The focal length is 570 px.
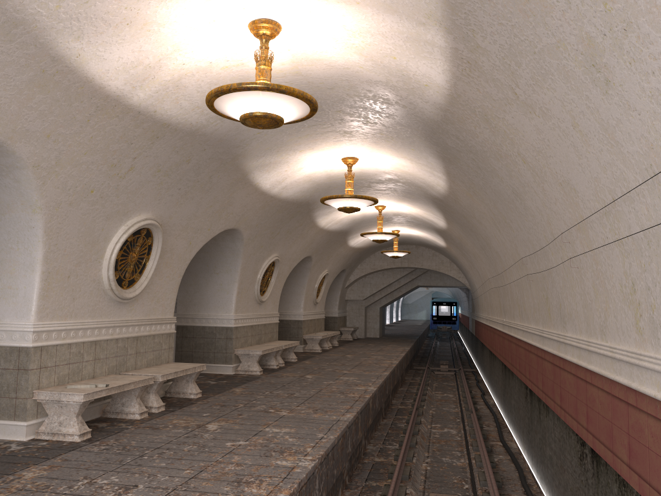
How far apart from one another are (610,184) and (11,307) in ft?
19.5

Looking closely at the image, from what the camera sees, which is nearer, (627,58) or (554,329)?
(627,58)

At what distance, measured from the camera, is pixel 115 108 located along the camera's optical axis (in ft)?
19.0

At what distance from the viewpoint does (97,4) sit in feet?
14.6

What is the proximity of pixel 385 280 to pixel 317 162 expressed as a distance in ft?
50.6

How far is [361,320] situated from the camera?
25.7 m

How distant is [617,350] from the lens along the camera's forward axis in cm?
417

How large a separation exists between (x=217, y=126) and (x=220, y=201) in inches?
87.8

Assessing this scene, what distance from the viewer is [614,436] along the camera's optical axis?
14.1ft

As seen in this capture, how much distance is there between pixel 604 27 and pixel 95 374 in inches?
266

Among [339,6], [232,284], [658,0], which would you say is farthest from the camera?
[232,284]

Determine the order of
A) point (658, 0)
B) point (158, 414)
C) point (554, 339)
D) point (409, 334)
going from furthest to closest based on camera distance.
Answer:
point (409, 334), point (158, 414), point (554, 339), point (658, 0)

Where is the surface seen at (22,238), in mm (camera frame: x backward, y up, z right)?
(-6101, 100, -3285)

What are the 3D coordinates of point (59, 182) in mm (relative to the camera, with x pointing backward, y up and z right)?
(-5919, 677, -2807)

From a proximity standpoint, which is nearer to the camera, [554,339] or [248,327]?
[554,339]

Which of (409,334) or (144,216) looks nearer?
(144,216)

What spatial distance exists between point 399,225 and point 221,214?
9.37 meters

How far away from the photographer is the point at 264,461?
541 cm

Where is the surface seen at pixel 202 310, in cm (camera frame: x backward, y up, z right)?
(-1215, -132, -272)

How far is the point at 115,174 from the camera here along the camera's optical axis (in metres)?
6.64

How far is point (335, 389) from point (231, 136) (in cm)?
487

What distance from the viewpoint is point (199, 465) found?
205 inches

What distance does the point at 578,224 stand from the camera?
184 inches
